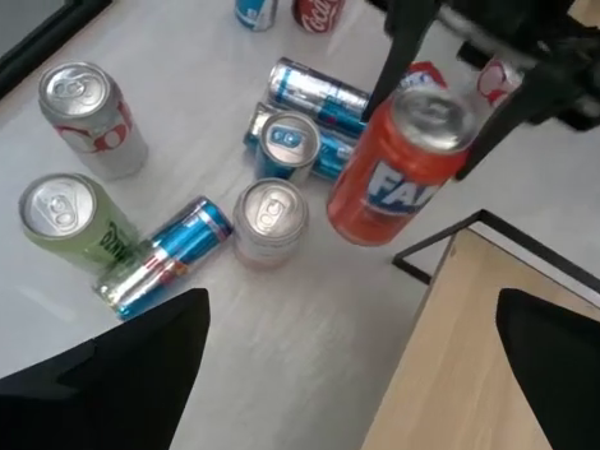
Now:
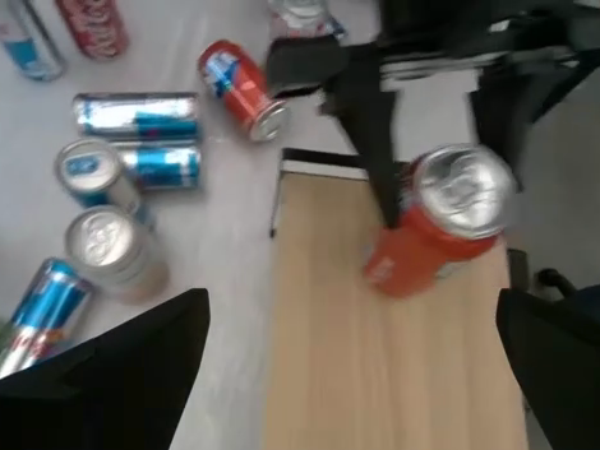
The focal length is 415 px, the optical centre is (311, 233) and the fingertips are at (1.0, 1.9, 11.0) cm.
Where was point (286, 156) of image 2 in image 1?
[481, 217]
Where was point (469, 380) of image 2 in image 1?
out of view
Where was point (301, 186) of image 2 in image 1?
[477, 248]
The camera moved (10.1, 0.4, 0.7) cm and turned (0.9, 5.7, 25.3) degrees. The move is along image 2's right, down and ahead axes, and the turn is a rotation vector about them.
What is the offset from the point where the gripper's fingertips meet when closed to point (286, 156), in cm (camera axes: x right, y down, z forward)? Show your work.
Match in image 1: (481, 217)
Lens distortion: small
Corrected for the turn = (481, 217) rotated by (-0.9, -5.7, -25.3) degrees = (415, 164)
Parallax in x = 415 − 286 = 129 px
Pixels from centre = 415 − 311 = 104 px
Depth = (focal length × move right − pixels from centre × move ahead) ÷ parallax = (415 × 10.1 − 104 × 0.7) ÷ 129 = (4191.5 − 72.8) ÷ 129 = 4118.7 ÷ 129 = 31.9 cm
Right of the camera = (x − centre x) × depth ÷ focal length = (286 − 311) × 31.9 ÷ 415 = -1.9 cm
Down from the camera = (y − centre y) × depth ÷ focal length = (156 − 233) × 31.9 ÷ 415 = -5.9 cm
Offset = (right, down, depth) − fingertips = (-1.9, -5.9, 31.9) − (1.0, 1.9, 11.0) = (-2.9, -7.8, 20.9) cm
If I closed now, would that point be between the fingertips? no
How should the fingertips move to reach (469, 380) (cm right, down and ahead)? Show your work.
Match in image 1: out of view, so can't triangulate
Depth ≈ 30.8 cm
Right of the camera = (x − centre x) × depth ÷ focal length = (469 − 311) × 30.8 ÷ 415 = 11.7 cm
Down from the camera = (y − centre y) × depth ÷ focal length = (380 − 233) × 30.8 ÷ 415 = 10.9 cm
Offset = (right, down, depth) − fingertips = (11.7, 10.9, 30.8) − (1.0, 1.9, 11.0) = (10.7, 9.0, 19.8) cm
If I closed now, would that point be between the fingertips? no
